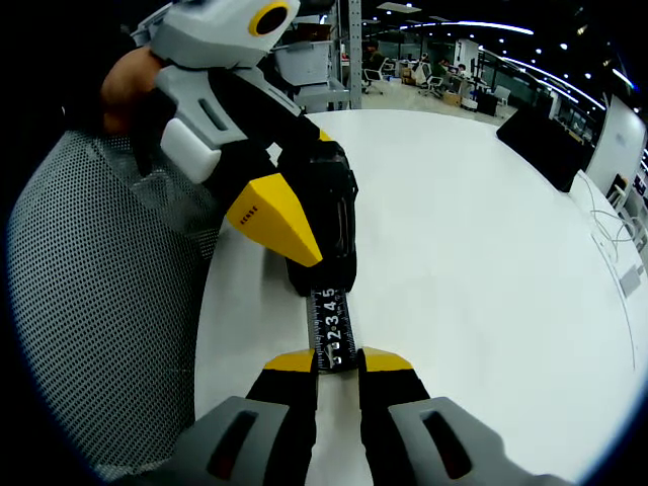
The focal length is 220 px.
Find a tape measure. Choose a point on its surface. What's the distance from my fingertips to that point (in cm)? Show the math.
Where the fingertips would meet: pixel (338, 347), depth ≈ 12.5 cm
Tape measure: pixel (329, 321), depth ≈ 12.7 cm
Ahead = object depth − fingertip depth = 12.7 − 12.5 = 0.2 cm
Right of the fingertips ≈ -0.5 cm
Down from the fingertips ≈ -1.7 cm
Total distance = √(ahead² + right² + down²) = √(0.2² + (-0.5)² + (-1.7)²) = 1.8 cm
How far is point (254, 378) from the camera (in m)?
0.115
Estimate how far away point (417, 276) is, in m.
0.156
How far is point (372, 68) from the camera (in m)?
2.828
